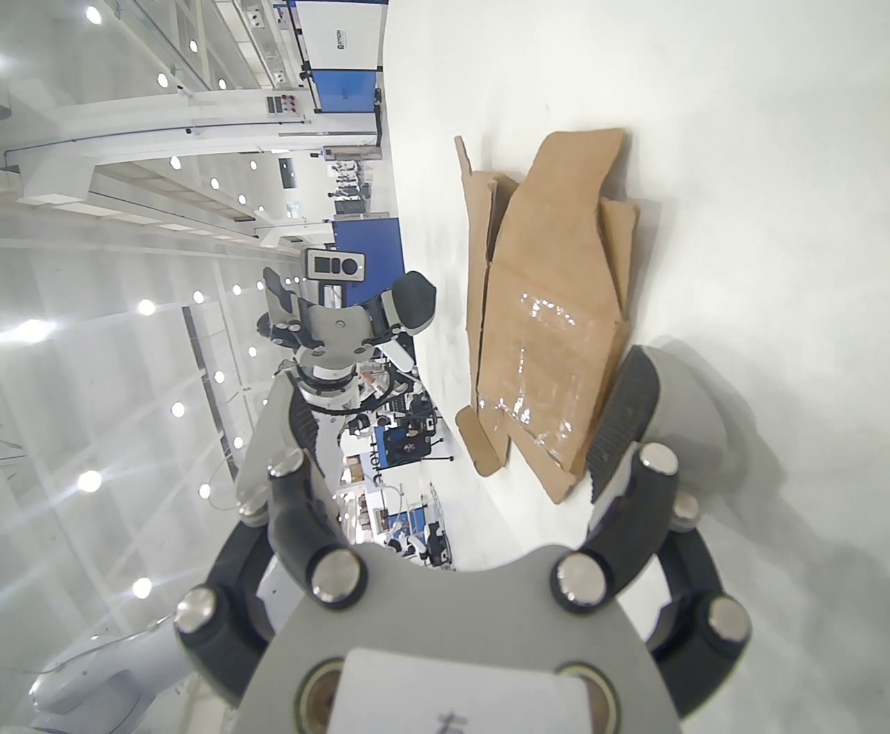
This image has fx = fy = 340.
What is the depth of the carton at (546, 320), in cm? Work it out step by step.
Actual size ≈ 17.3 cm
Edge pixels: (546, 138), (547, 493)
Apparent size = √((547 − 546)² + (493 − 138)²) = 355 px
Distance from the camera = focal length × actual size / apparent size = 340 × 17.3 / 355 = 16.6 cm
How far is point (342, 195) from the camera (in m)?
6.039
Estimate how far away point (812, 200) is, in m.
0.065
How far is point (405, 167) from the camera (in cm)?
51.1
